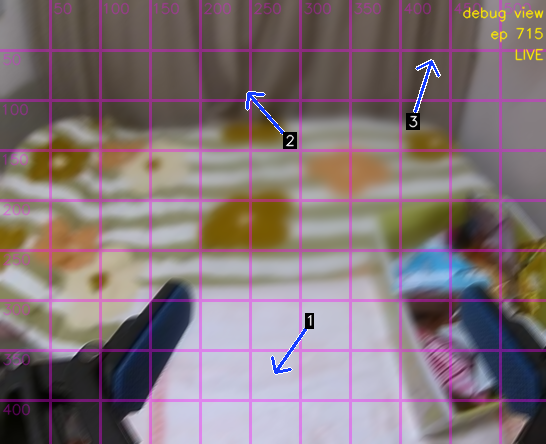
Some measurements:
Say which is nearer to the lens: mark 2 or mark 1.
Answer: Mark 1
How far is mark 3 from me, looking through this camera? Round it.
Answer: 119 centimetres
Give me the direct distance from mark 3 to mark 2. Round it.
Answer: 88 centimetres
